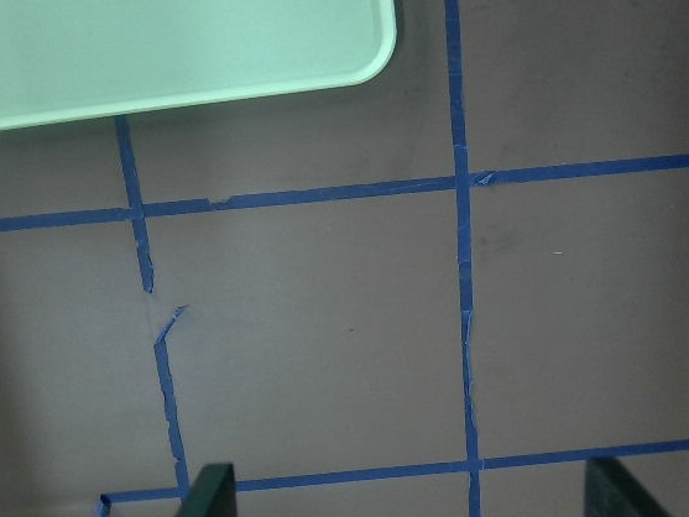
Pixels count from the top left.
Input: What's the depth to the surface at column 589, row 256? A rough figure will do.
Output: 441 mm
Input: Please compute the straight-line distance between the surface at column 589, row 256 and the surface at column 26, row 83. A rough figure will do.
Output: 433 mm
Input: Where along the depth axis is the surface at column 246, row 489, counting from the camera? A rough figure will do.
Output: 488 mm
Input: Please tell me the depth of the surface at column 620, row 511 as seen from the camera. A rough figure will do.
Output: 122 mm
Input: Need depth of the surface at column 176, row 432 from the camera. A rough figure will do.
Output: 476 mm
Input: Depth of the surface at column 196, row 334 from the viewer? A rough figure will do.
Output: 456 mm
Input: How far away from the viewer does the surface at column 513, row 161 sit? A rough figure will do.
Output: 425 mm
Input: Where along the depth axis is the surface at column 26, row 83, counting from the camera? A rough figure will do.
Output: 412 mm
